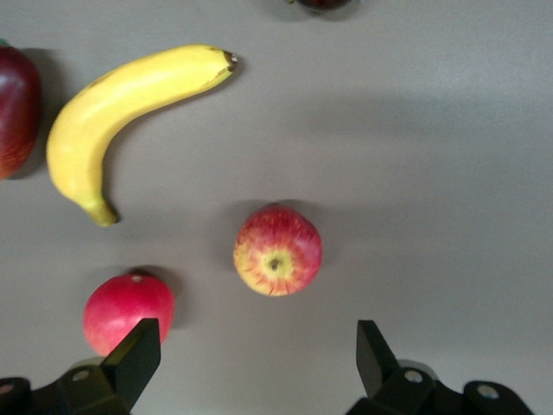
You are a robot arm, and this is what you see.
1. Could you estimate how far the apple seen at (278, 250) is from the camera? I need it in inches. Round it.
Roughly 10 inches
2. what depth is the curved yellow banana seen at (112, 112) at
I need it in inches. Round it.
Roughly 10 inches
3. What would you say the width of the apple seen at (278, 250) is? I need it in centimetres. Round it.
Roughly 7 centimetres
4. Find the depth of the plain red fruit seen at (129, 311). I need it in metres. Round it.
Roughly 0.28 metres
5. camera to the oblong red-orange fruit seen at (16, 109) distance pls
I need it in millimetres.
Roughly 250 millimetres
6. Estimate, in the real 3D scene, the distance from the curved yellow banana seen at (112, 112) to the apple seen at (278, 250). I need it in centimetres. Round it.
Roughly 17 centimetres
